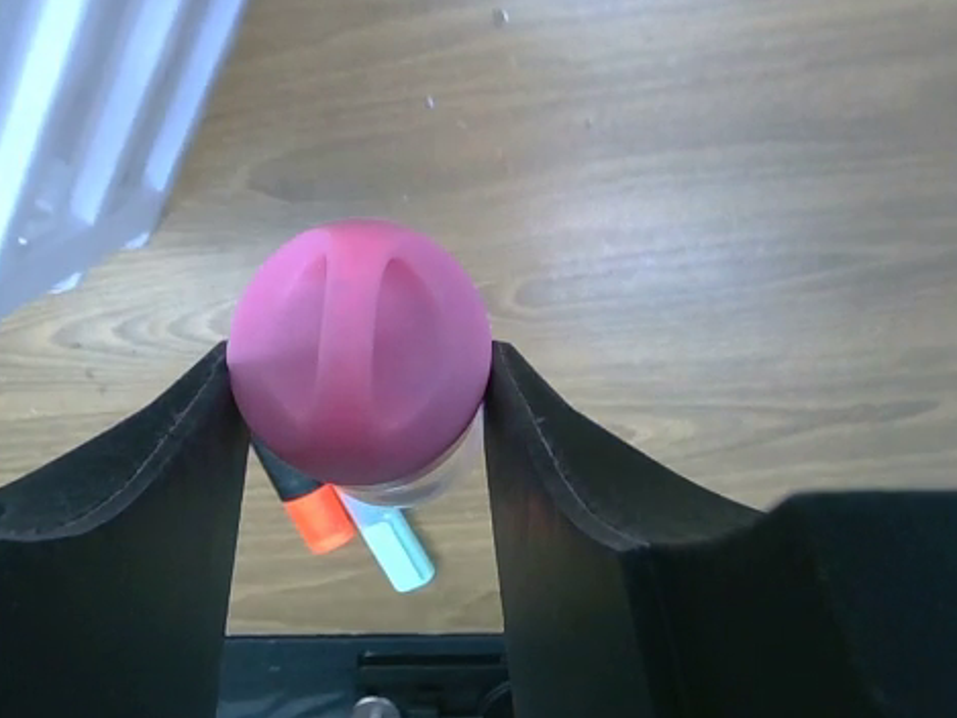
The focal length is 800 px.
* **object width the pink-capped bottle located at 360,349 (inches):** 1.6
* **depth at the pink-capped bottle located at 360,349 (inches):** 4.6
